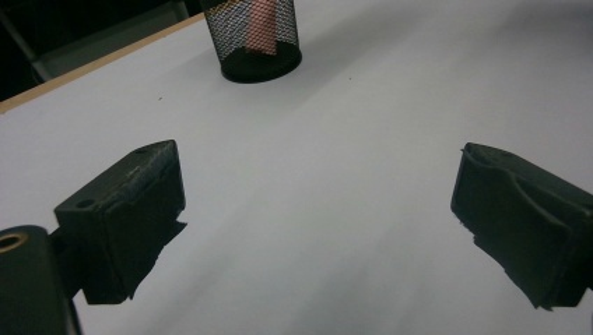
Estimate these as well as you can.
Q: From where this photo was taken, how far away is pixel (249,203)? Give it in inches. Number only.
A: 7.1
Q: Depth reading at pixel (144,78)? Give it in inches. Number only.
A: 12.9
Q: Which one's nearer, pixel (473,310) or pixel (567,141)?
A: pixel (473,310)
